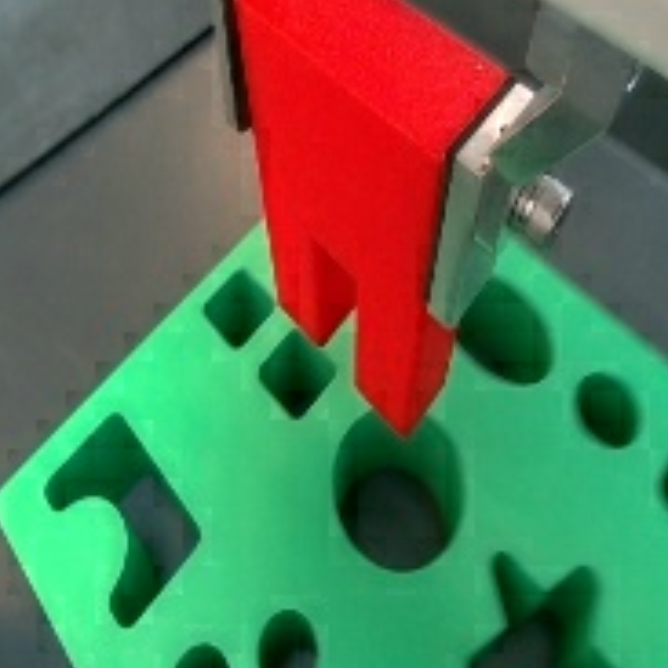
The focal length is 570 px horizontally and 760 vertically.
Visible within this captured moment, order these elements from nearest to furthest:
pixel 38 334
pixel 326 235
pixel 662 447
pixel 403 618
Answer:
1. pixel 326 235
2. pixel 403 618
3. pixel 662 447
4. pixel 38 334

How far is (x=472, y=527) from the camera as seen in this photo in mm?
223

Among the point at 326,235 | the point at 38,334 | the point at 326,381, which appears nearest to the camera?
the point at 326,235

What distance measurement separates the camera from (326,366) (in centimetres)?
26.6

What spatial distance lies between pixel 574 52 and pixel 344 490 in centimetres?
20.2

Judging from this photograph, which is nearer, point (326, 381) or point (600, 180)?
point (326, 381)

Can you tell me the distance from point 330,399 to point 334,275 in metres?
0.075

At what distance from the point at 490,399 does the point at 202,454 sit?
0.123 meters

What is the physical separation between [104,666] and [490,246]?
6.96 inches

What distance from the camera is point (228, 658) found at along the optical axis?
206 mm

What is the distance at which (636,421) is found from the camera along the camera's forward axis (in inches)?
9.55

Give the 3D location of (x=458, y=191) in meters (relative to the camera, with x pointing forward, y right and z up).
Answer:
(0.111, 0.024, 0.021)

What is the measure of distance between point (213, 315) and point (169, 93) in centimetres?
19.1

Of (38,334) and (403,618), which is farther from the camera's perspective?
(38,334)

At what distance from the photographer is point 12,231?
1.174 ft

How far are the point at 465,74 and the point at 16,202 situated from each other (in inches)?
13.73

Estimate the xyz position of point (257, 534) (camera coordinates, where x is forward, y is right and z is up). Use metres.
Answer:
(0.224, -0.030, -0.059)

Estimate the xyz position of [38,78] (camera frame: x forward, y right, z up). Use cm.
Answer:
(37.8, -20.3, 13.2)

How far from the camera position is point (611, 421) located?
0.261 m

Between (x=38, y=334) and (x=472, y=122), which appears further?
(x=38, y=334)

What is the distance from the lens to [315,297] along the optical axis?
180 millimetres

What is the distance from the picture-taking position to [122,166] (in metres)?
0.379

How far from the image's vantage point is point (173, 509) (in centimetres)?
27.9
